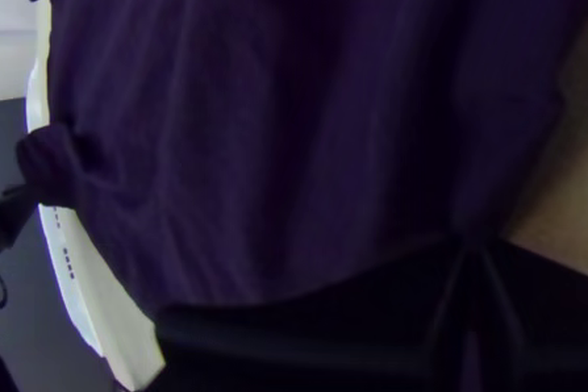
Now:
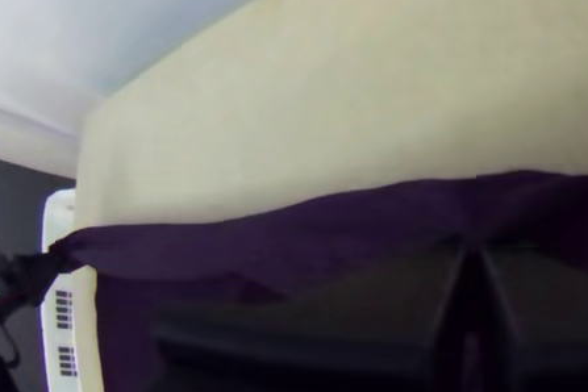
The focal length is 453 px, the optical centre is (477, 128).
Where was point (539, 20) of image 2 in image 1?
out of view
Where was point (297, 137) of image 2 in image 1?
out of view
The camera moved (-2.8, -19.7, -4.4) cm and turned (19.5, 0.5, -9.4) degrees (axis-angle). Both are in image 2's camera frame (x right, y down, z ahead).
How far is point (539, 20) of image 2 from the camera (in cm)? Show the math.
In image 1: out of view, so can't triangulate
Depth ≈ 22.4 cm
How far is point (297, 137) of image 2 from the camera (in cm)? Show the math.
In image 1: out of view, so can't triangulate
Depth ≈ 28.3 cm
